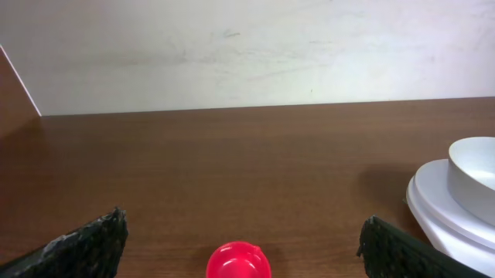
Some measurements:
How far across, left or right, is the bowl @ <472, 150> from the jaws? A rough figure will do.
right by 10 inches
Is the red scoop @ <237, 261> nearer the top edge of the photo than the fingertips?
no
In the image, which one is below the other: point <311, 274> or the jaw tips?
point <311, 274>
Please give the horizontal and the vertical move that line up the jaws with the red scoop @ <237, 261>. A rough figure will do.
left by 0 inches, down by 6 inches
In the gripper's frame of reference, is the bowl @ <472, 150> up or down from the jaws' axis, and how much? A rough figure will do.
down by 3 inches
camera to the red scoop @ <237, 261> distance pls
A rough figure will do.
10 inches
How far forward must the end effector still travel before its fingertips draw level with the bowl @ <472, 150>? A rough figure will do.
7 inches
